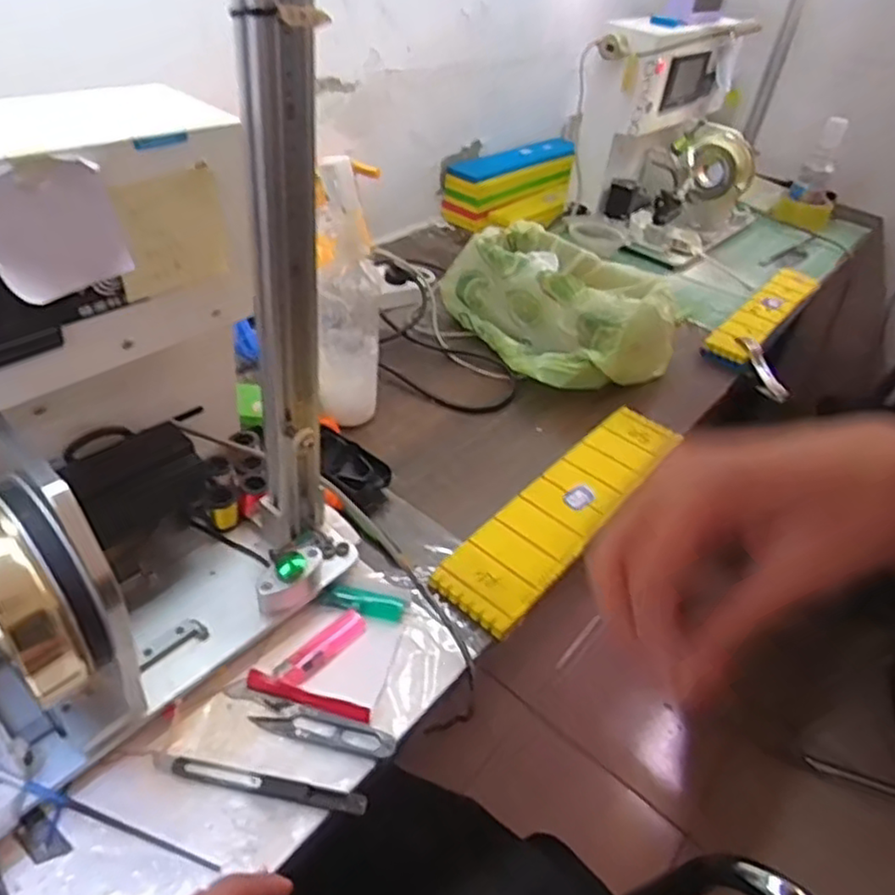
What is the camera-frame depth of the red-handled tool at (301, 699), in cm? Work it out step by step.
Edges: (225, 686), (370, 715)
Real size parallel to the image plane ≈ 10.6 cm
Size in the image = √((370 - 225)² + (715 - 686)²) = 148 px
Focal length ≈ 670 px
Distance = focal length · real size / size in the image = 670 · 10.6 / 148 = 48.0 cm
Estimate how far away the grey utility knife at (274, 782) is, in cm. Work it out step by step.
Edges: (155, 760), (367, 807)
Real size parallel to the image plane ≈ 14.1 cm
Size in the image = √((367 - 155)² + (807 - 760)²) = 217 px
Distance = focal length · real size / size in the image = 670 · 14.1 / 217 = 43.5 cm
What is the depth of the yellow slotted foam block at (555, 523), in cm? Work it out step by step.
Edges: (645, 416), (461, 612)
Real size parallel to the image plane ≈ 26.1 cm
Size in the image = √((645 - 461)² + (612 - 416)²) = 269 px
Distance = focal length · real size / size in the image = 670 · 26.1 / 269 = 65.0 cm
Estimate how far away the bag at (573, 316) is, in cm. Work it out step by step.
Edges: (448, 268), (669, 363)
Real size parallel to the image plane ≈ 31.1 cm
Size in the image = √((669 - 448)² + (363 - 268)²) = 241 px
Distance = focal length · real size / size in the image = 670 · 31.1 / 241 = 86.5 cm
